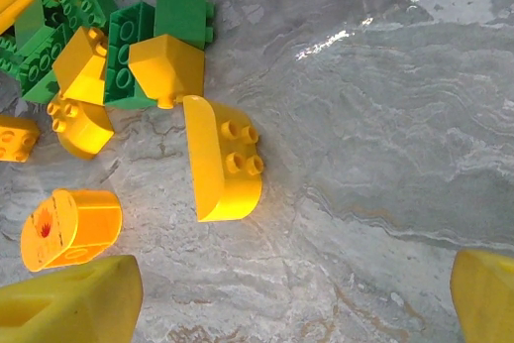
[request] What lateral offset separates the small square yellow brick at x=8, y=137 from the gripper's fingertips, in cm? Tell me briefly.
[reply] Maybe 22.6 centimetres left.
[request] How far should you strafe to line up with the yellow quarter-round brick at x=220, y=164, in cm? Tell me briefly.
[reply] 3.4 centimetres left or so.
[request] How far forward of the tool tip is the small square yellow brick at x=8, y=137, along the tool axis, in cm? Tell me briefly.
[reply] 20.2 centimetres along the approach axis.
